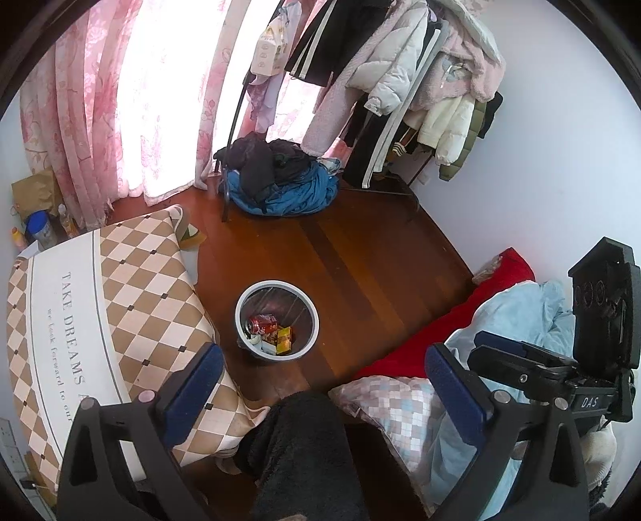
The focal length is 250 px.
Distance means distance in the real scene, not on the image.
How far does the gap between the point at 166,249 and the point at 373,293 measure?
3.236 feet

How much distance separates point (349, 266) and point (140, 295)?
3.324ft

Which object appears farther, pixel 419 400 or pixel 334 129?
pixel 334 129

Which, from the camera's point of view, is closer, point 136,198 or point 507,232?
point 136,198

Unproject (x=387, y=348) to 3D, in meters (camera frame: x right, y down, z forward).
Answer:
(0.304, 0.360, 1.087)

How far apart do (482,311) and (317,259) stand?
2.613 feet

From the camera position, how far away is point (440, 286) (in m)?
1.490

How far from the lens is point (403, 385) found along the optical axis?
1.767 ft

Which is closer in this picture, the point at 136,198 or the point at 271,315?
the point at 271,315

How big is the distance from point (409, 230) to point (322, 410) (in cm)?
152.5

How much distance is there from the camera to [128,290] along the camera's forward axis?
0.397 metres

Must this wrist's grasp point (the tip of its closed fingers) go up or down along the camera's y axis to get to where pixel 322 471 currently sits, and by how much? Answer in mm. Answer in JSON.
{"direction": "down", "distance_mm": 298}

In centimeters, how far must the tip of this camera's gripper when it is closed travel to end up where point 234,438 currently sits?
37.2

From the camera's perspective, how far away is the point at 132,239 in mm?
453

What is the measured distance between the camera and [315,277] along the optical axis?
115.0 centimetres

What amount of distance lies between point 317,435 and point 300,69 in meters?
1.116

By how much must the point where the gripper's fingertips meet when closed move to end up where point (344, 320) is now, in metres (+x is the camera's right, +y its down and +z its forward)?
(0.101, 0.184, 0.954)

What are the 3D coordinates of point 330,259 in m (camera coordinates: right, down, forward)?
(0.043, -0.058, 1.246)

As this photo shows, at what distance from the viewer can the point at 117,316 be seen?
359mm

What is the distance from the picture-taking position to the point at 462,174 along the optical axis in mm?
1471

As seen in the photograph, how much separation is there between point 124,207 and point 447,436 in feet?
5.067

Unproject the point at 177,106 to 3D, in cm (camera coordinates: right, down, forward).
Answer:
(-58.5, -66.7, 69.6)

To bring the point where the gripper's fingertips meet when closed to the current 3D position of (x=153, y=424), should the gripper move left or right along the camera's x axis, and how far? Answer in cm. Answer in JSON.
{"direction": "left", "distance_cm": 5.4}

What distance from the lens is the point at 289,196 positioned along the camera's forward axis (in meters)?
1.140

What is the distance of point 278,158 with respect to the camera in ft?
3.434

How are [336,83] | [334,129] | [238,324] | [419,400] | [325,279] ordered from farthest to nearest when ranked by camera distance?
[325,279]
[334,129]
[336,83]
[238,324]
[419,400]

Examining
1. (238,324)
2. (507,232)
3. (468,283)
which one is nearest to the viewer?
(238,324)
